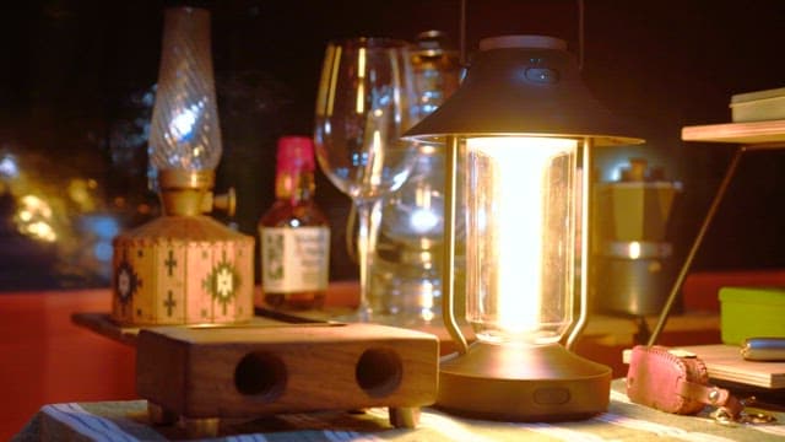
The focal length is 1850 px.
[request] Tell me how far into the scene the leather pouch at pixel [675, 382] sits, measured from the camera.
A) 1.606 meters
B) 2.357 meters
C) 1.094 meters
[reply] C) 1.094 meters
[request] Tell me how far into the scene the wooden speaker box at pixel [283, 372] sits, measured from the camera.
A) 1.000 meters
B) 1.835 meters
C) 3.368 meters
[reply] A) 1.000 meters
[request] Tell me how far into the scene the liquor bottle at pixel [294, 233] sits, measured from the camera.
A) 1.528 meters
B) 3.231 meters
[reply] A) 1.528 meters
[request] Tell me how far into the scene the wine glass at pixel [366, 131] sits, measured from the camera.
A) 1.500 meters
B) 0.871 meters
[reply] A) 1.500 meters
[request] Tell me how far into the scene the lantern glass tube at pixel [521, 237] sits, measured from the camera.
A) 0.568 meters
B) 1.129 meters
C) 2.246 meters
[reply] B) 1.129 meters
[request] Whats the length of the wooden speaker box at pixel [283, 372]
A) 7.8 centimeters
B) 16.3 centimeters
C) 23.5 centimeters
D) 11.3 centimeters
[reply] B) 16.3 centimeters
